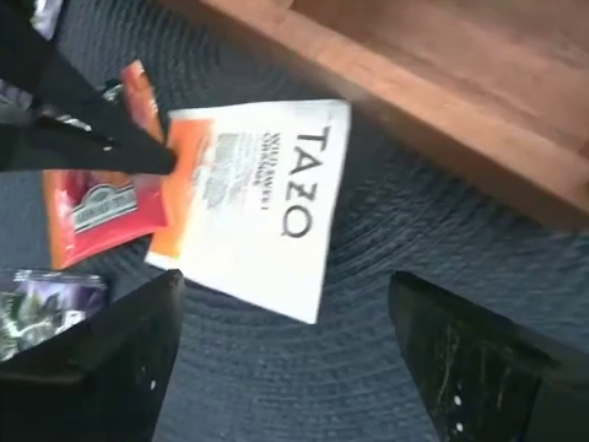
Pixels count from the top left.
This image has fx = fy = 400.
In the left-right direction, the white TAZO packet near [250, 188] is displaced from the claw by 0.5in to the left.
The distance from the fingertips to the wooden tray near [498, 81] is 3.2in.
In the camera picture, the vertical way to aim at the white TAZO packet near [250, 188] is up.
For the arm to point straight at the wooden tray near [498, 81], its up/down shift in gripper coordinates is 2.1in up.
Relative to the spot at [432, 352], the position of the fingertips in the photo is higher.
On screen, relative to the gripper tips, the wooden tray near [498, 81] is higher.
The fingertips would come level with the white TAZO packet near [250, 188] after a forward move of 2.0in.
